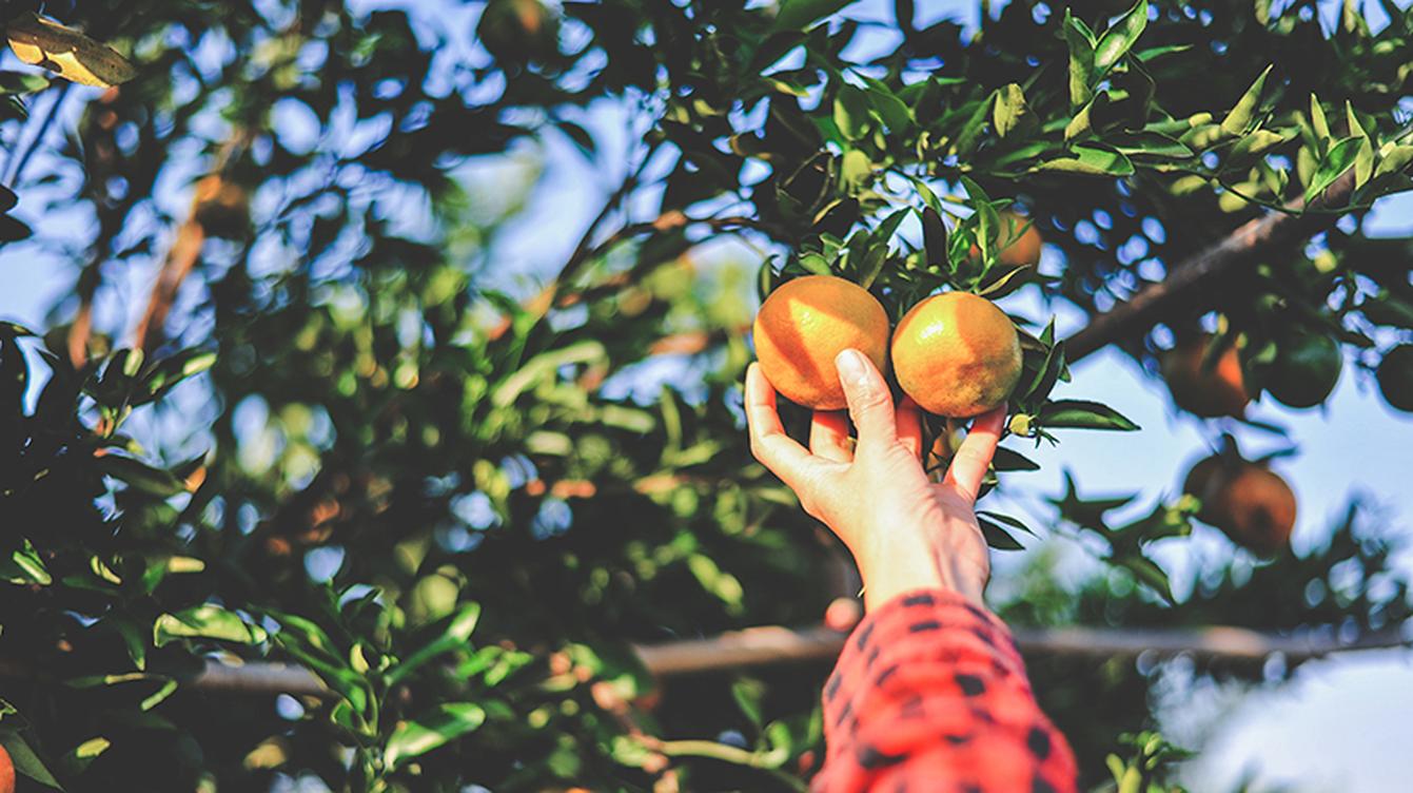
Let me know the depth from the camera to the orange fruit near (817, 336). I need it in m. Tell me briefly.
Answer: The camera is 0.780 meters from the orange fruit near (817, 336).
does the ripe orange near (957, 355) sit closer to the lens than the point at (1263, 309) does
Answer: Yes
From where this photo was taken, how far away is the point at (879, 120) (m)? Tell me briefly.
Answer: 0.855 meters.
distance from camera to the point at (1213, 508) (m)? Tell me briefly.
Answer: Its depth is about 1.051 meters.
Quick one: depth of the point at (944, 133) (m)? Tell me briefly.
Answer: 0.859 meters from the camera.
